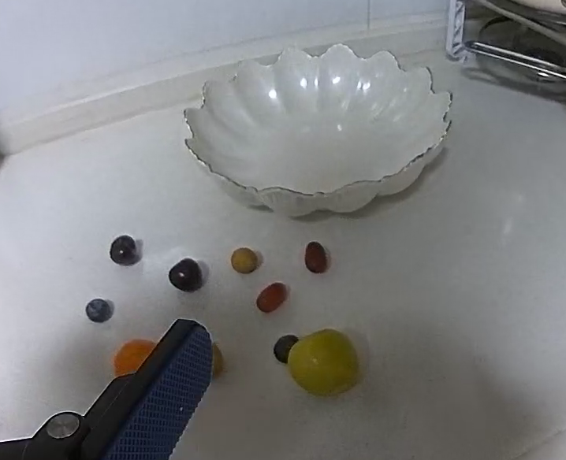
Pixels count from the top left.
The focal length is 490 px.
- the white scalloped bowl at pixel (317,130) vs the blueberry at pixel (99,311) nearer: The blueberry
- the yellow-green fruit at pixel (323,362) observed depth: 31.4 centimetres
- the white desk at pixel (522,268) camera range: 38.7 centimetres
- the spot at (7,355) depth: 39.2 centimetres
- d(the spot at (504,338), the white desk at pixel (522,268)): 7.7 centimetres
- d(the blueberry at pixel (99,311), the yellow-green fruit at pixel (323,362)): 21.1 centimetres
